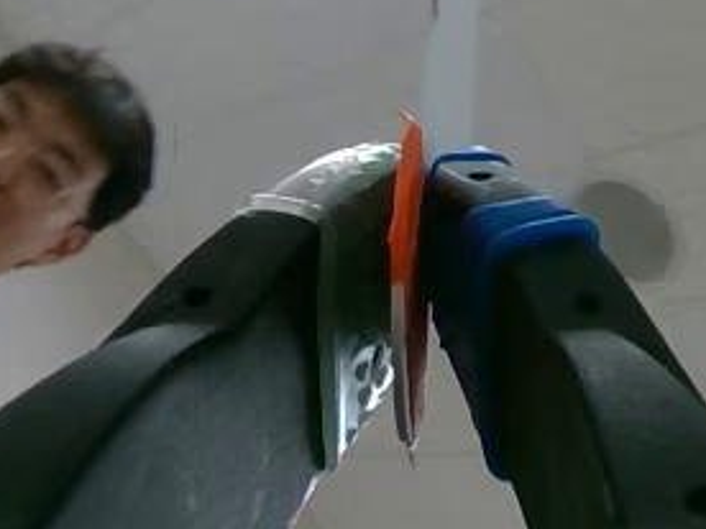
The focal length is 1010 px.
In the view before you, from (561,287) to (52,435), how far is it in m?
0.043

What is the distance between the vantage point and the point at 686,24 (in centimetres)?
119.1

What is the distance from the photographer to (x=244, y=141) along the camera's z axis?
6.248 feet

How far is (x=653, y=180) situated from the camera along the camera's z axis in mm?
1353

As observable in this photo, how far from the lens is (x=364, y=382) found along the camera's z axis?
0.383 feet

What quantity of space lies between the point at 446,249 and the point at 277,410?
26mm

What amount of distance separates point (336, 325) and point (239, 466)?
0.019m

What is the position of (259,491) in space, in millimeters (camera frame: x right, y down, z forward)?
(-8, 21, 98)

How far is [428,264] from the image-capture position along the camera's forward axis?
0.117 metres

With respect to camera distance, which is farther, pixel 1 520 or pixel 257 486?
pixel 257 486

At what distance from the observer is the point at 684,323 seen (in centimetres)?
145.4

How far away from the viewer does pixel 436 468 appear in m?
2.071

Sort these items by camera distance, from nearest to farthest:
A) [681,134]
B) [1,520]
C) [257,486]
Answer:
1. [1,520]
2. [257,486]
3. [681,134]

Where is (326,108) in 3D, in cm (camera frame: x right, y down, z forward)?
(-4.3, -26.7, 171.7)

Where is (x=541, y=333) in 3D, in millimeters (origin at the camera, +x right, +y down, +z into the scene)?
(16, 6, 86)

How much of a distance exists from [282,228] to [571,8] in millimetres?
1271

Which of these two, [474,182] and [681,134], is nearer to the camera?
[474,182]

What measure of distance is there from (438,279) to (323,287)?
0.017 m

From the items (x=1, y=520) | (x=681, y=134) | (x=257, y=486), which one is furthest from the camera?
(x=681, y=134)

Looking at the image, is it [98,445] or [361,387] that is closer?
[98,445]

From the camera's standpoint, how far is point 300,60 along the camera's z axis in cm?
169.0

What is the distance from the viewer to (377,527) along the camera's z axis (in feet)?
7.589
